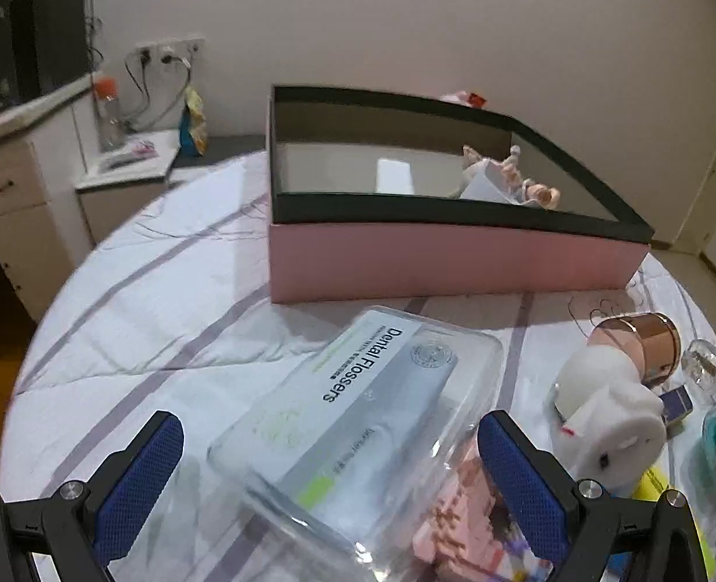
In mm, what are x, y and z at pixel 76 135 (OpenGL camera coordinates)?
(-806, 478, -728)

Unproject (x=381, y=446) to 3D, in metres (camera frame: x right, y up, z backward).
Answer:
(0.007, -0.044, -0.094)

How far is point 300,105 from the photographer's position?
308 mm

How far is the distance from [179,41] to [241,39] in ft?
0.69

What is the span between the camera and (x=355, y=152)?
321 millimetres

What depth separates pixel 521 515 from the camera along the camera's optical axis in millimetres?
73

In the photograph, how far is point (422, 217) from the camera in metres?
0.15

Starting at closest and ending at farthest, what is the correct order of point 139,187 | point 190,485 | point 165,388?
1. point 190,485
2. point 165,388
3. point 139,187

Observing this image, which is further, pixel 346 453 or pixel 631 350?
pixel 631 350

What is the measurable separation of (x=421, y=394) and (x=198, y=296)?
118 mm

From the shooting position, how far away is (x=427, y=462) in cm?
10.0

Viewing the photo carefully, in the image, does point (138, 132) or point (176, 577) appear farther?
point (138, 132)

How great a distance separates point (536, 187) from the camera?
0.21m

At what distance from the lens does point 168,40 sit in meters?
0.84

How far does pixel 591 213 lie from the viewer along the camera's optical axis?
26.8cm

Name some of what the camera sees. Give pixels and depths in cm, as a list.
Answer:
- pink box [452, 260]: 17.6 cm
- floss pack [365, 439]: 9.4 cm

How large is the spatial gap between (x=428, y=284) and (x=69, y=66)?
47.29 inches

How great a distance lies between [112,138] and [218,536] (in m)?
1.27
